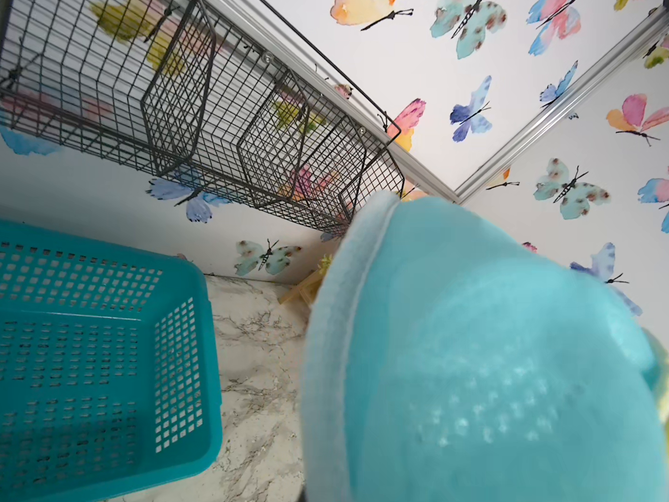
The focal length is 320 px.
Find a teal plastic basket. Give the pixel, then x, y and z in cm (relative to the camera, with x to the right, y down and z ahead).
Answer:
(55, 348), at (-32.9, 10.8, 42.3)

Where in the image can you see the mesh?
(475, 373)

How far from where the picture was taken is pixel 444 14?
448 millimetres

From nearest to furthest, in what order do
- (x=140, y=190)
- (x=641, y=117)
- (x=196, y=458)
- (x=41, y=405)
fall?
(x=196, y=458) → (x=41, y=405) → (x=140, y=190) → (x=641, y=117)

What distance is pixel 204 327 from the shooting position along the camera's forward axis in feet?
1.472

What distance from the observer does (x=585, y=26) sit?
0.539 m

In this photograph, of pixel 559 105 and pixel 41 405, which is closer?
pixel 41 405

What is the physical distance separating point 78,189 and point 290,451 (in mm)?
474

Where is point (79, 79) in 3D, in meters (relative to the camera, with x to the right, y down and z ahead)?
(-0.265, -0.170, 0.366)

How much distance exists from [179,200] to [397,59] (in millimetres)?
393

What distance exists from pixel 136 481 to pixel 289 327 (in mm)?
401

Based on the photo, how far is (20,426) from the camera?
0.367 meters

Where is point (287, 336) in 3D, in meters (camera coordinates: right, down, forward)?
(-0.094, 0.167, 0.688)

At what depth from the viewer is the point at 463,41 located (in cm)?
48.9

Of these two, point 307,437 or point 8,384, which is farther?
point 8,384

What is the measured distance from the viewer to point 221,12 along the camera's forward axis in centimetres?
34.5

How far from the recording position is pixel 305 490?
68 mm

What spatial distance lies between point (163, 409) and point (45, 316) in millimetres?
178

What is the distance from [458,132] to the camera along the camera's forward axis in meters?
0.646
